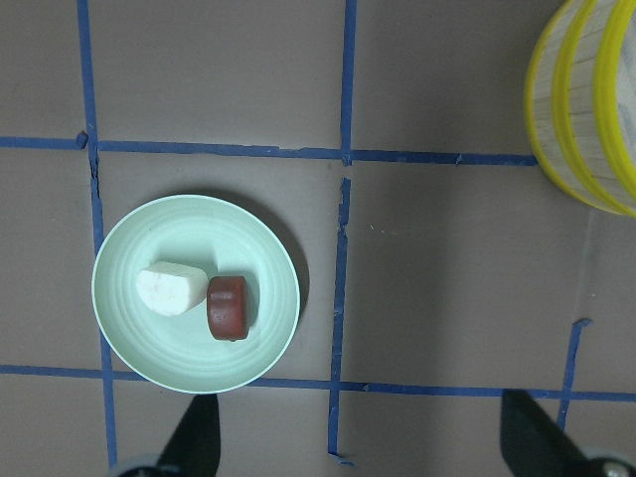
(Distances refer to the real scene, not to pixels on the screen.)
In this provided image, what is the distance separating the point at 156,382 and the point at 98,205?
0.18m

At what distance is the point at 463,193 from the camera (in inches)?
17.29

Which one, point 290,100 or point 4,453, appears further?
point 4,453

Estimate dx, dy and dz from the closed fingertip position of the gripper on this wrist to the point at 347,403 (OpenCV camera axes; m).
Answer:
(0.016, 0.116, 0.329)

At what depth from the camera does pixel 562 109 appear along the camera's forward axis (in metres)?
0.35

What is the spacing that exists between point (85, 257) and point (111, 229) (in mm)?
42

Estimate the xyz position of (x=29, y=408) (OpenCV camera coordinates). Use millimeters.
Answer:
(-318, 184, 501)

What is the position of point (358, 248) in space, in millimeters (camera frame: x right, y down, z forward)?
(37, 8, 454)

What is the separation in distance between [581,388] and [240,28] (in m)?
0.49

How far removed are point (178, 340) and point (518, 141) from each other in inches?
15.18

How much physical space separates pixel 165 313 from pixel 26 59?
0.27 m

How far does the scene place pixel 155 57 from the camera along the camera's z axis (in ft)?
1.38

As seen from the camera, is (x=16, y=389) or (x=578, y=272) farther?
(x=16, y=389)

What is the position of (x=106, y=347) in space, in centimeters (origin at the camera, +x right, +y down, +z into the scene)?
(-22.4, 11.2, 48.4)

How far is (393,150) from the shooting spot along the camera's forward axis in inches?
17.04

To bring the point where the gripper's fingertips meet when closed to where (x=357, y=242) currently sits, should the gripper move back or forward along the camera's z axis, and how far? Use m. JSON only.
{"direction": "forward", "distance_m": 0.293}

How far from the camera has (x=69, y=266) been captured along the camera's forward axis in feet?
1.53

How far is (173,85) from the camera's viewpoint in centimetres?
42.6

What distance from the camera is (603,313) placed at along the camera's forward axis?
18.10 inches

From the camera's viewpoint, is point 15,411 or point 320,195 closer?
point 320,195

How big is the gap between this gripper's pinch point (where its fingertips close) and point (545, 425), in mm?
61

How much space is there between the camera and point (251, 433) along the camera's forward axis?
50.0 centimetres

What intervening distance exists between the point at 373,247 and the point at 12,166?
359mm

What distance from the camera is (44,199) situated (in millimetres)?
452

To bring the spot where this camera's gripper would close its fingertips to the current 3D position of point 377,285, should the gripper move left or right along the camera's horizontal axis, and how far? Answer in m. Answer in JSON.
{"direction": "right", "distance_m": 0.044}
